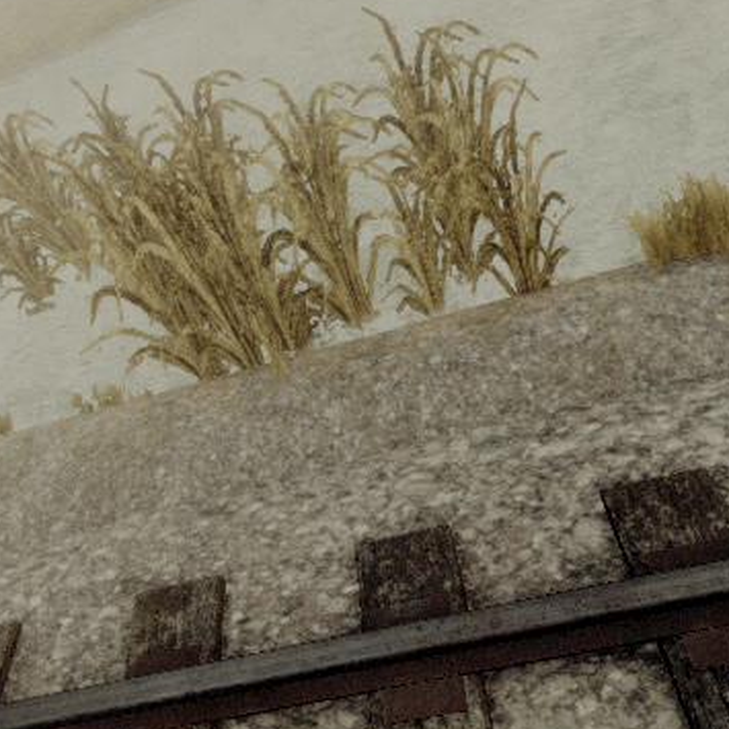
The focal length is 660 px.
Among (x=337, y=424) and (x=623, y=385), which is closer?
(x=623, y=385)

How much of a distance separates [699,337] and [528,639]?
1744 millimetres

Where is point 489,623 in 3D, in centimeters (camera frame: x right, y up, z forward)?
(40, -84, 221)

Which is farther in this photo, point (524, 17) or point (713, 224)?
point (524, 17)

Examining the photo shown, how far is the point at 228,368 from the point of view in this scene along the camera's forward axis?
17.2 ft

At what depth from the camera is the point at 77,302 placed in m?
6.60

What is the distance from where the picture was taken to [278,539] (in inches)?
115

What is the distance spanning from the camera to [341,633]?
2563 mm

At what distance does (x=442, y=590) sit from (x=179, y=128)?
475cm

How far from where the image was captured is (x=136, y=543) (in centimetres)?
318

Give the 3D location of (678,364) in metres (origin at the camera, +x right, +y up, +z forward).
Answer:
(1.47, 0.01, 3.13)

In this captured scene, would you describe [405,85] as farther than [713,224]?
Yes

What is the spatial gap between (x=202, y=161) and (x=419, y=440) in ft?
6.87

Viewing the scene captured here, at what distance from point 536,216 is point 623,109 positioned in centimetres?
301

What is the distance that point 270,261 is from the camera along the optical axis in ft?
14.4

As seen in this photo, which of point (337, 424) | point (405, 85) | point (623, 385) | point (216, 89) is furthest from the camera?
point (216, 89)

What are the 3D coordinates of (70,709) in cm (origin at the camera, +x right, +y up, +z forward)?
(-106, -124, 241)

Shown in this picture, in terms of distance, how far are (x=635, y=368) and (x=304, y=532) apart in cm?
173

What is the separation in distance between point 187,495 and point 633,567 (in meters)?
2.14

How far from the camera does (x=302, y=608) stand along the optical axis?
2673mm

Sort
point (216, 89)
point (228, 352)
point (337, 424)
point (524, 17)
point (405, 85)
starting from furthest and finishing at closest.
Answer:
point (216, 89) > point (524, 17) > point (405, 85) > point (228, 352) > point (337, 424)

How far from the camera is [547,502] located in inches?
106

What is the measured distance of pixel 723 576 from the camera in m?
2.11
